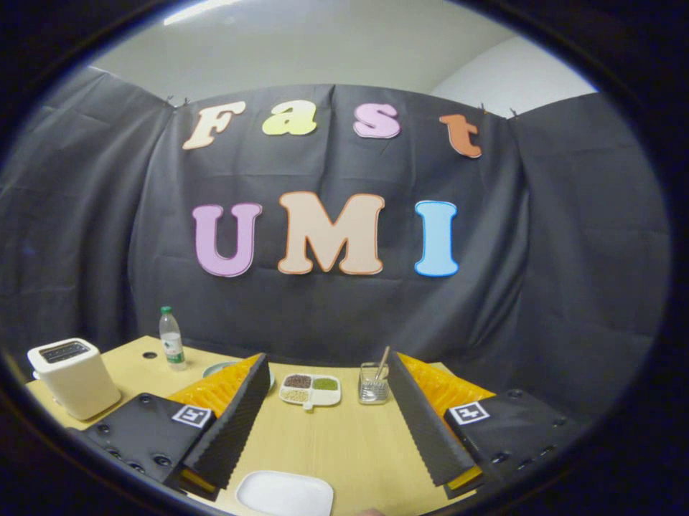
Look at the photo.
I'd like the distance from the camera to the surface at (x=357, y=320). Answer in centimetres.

Depth: 77.4 cm.

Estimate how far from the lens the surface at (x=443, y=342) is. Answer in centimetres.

77.2 cm, roughly.

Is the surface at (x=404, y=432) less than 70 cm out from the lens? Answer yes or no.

Yes.

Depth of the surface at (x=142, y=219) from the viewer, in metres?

I'd estimate 0.737 m.

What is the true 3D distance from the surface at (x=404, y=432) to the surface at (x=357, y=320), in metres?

~0.469 m

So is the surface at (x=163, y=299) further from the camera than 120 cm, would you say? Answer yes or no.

No.

